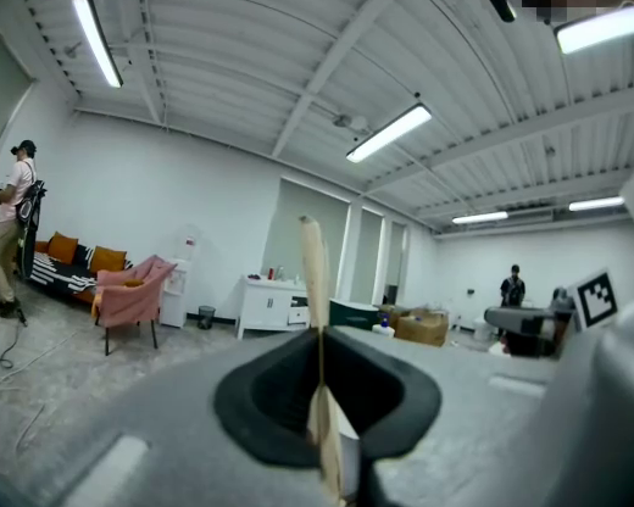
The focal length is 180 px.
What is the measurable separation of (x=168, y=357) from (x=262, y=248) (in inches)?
71.90

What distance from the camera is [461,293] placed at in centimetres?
404.2

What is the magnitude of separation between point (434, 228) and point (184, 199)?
5518 millimetres

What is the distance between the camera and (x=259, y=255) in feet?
8.728

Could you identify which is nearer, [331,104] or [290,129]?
[331,104]

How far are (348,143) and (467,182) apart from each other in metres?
2.110

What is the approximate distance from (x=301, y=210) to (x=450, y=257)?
423.2 cm

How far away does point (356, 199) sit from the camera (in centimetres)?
354.7

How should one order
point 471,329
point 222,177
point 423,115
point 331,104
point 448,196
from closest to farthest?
point 423,115, point 331,104, point 222,177, point 448,196, point 471,329

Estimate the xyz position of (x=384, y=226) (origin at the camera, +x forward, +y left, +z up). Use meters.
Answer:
(3.952, -1.510, 0.599)

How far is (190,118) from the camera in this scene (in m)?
1.913

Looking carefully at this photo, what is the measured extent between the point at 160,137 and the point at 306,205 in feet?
8.516

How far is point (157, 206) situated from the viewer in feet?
6.455

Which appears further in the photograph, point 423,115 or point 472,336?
point 472,336

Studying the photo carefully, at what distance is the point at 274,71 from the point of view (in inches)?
49.04

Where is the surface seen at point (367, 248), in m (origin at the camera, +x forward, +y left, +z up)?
(3.756, -1.049, 0.107)

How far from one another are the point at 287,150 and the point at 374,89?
1.643 m

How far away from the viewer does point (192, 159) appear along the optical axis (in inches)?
84.84

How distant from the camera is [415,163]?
2.346 metres

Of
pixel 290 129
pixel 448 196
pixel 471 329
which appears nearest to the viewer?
pixel 290 129

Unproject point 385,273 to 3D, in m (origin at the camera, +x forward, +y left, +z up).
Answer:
(3.857, -1.480, -0.445)

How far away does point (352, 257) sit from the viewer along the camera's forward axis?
3459 mm

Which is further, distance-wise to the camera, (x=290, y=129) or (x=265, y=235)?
(x=265, y=235)
